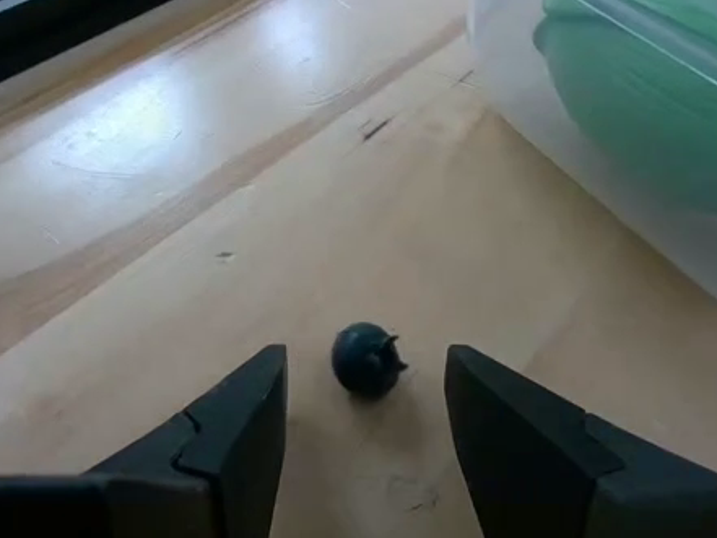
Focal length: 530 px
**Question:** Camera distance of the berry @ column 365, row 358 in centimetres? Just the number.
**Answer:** 11.5

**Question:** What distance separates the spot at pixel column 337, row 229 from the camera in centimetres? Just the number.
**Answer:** 14.2

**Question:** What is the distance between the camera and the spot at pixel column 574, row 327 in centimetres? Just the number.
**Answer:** 12.8

